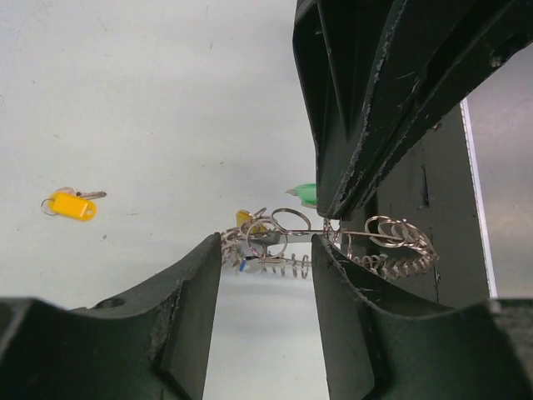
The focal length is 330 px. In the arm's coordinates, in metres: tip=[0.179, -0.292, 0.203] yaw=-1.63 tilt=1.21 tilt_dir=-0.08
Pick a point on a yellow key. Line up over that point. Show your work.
Yellow key: at (71, 206)
Where the gripper would land: (256, 280)
Gap right in the picture ≈ -0.190 m
Gap up in the picture ≈ 0.072 m
Picture right, in the arm's axes = (cos(yaw), sin(yaw)) = (cos(-1.63), sin(-1.63)) = (-0.059, -0.998)
Picture up, in the arm's axes = (-sin(yaw), cos(yaw)) = (0.998, -0.059)
Move = gap right * picture right + gap up * picture up = -0.190 * (-0.059, -0.998) + 0.072 * (0.998, -0.059) = (0.083, 0.185) m
Target = tip + move = (0.179, -0.292) + (0.083, 0.185) = (0.262, -0.107) m
Distance to move = sqrt(0.083^2 + 0.185^2) = 0.203 m
Already lined up (within 0.02 m)? 0.203 >= 0.02, so no
